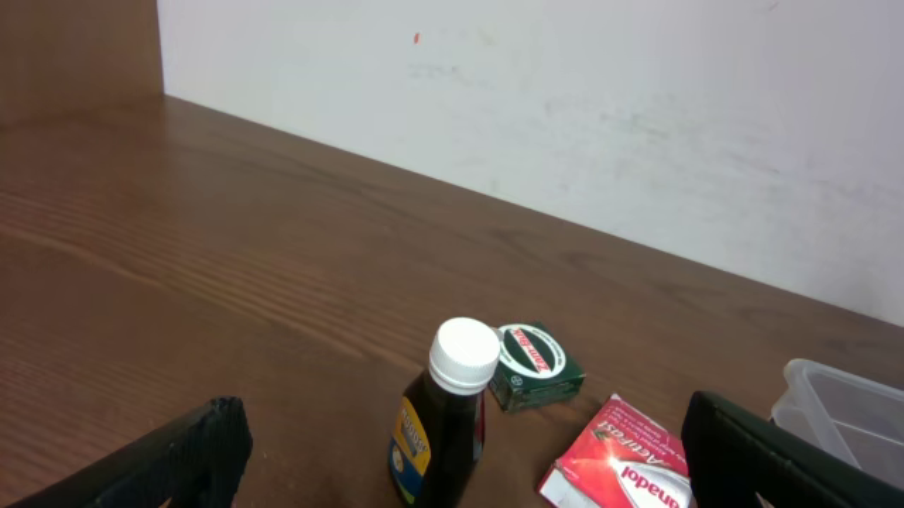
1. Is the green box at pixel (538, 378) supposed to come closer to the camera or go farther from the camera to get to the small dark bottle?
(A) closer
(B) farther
A
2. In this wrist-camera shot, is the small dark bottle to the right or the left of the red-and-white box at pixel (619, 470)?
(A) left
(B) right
A
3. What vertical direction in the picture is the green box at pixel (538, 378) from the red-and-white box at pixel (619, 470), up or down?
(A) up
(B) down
A
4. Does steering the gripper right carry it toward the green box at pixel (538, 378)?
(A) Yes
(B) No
A
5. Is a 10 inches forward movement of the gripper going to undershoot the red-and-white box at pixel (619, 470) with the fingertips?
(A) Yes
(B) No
B
